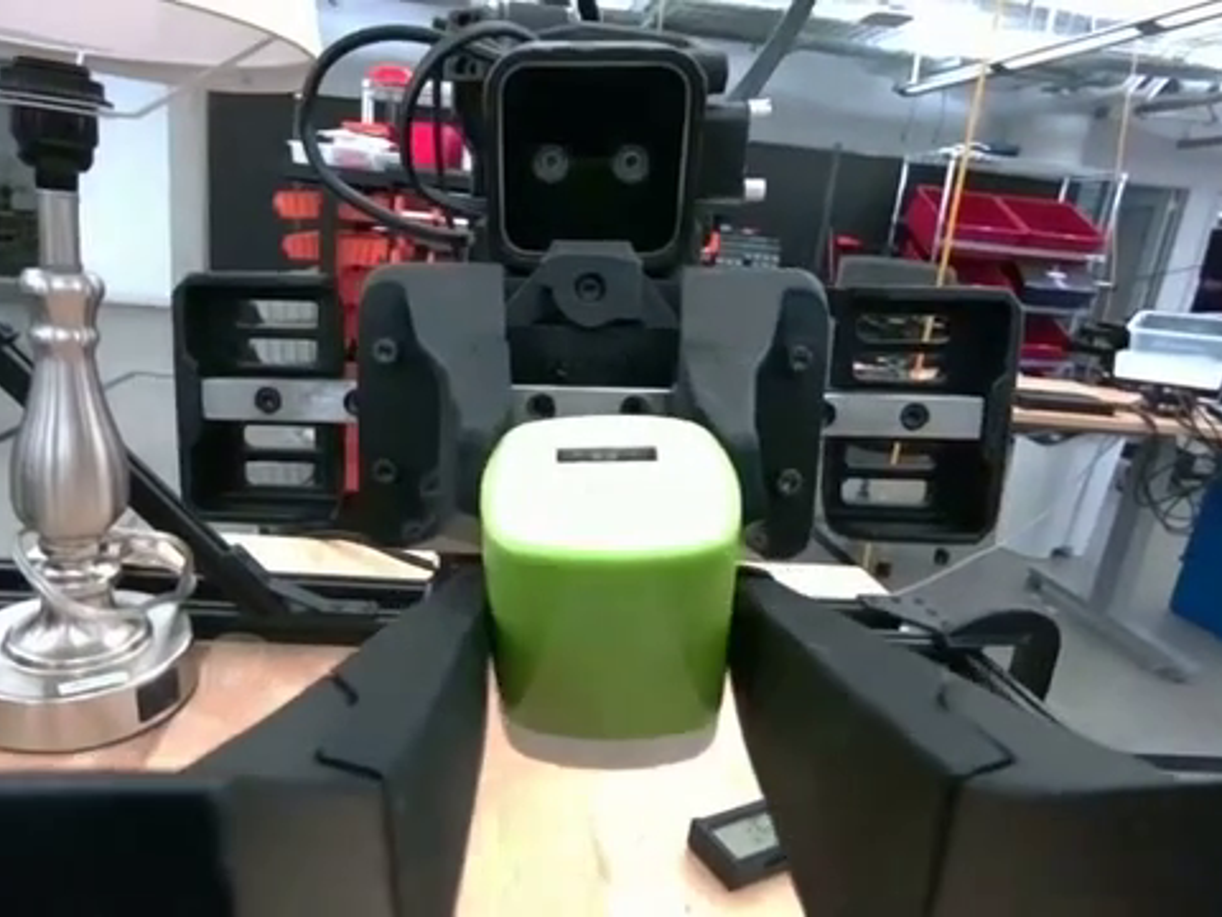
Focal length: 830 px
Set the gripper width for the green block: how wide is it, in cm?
A grasp on the green block requires a jaw opening of about 2.7 cm.
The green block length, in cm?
Measured along its longest side, the green block is about 3.8 cm.
